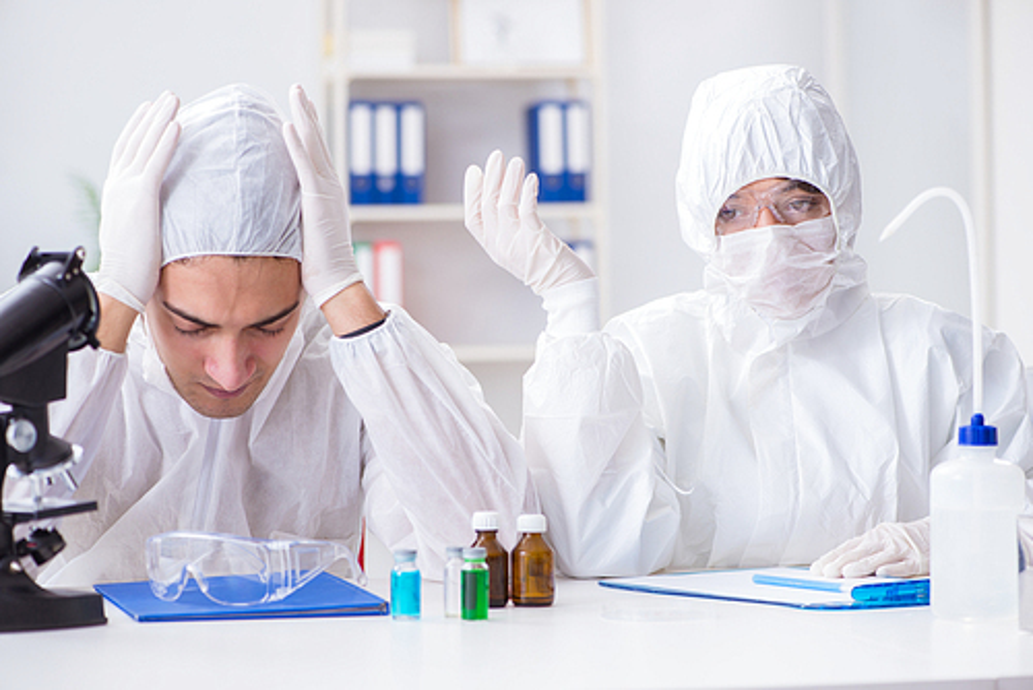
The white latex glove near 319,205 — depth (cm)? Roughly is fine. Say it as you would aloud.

one hundred fifty-seven centimetres

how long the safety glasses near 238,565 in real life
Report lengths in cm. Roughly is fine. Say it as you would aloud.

eighteen centimetres

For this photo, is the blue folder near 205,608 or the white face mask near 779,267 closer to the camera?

the blue folder

